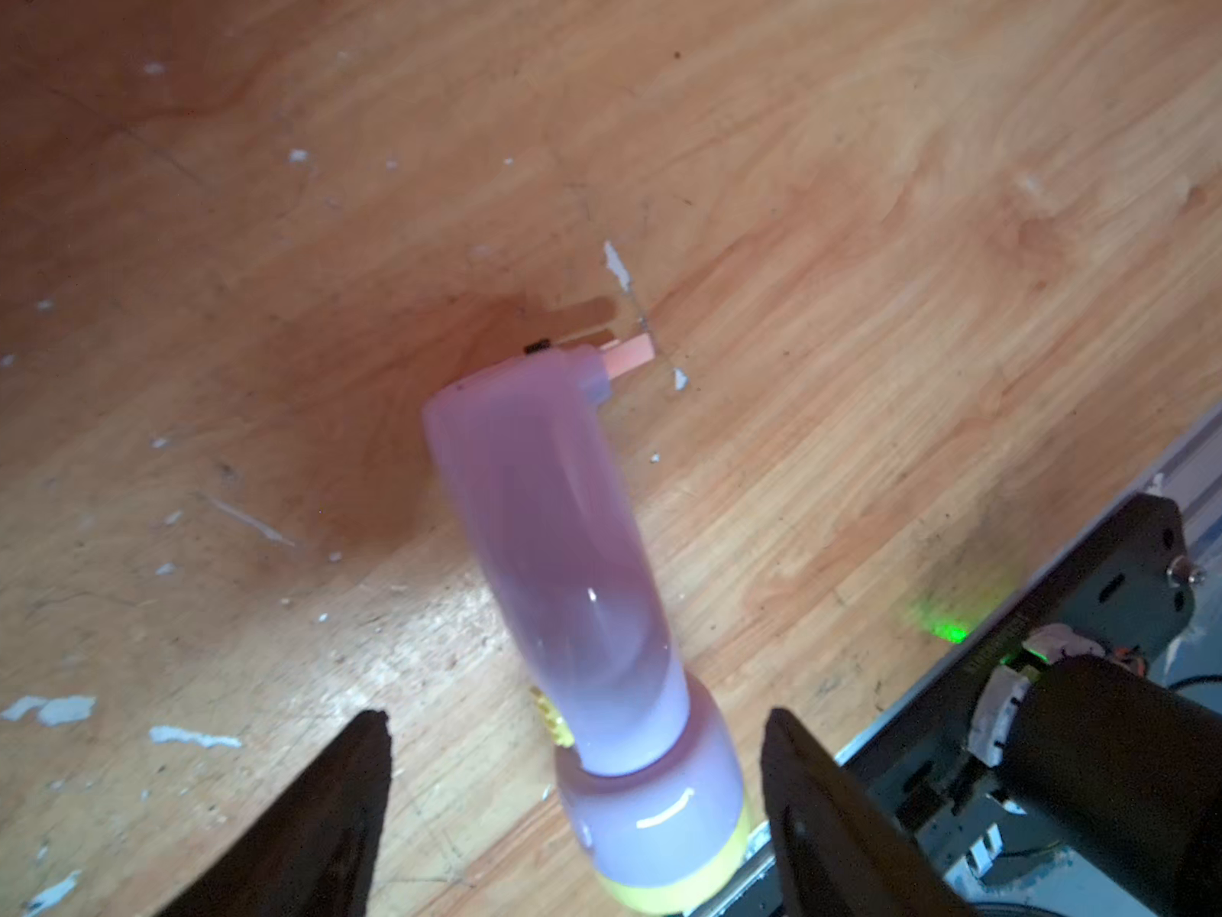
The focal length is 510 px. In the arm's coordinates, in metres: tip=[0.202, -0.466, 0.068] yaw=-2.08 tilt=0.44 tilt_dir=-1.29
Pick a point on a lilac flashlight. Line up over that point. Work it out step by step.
Lilac flashlight: at (560, 556)
Going straight down, the gripper lands at: (552, 689)
Error right in the picture ≈ 0.001 m
Error up in the picture ≈ 0.028 m
Picture right, in the arm's axes = (cos(yaw), sin(yaw)) = (cos(-2.08), sin(-2.08)) = (-0.487, -0.873)
Picture up, in the arm's axes = (-sin(yaw), cos(yaw)) = (0.873, -0.487)
Move = error right × picture right + error up × picture up = 0.001 × (-0.487, -0.873) + 0.028 × (0.873, -0.487) = (0.024, -0.015) m
New position = tip + move = (0.202, -0.466) + (0.024, -0.015) = (0.226, -0.481) m
Distance to move = √(0.024² + (-0.015)²) = 0.028 m
Lined up to begin with (within 0.02 m)? 0.028 ≥ 0.02, so no
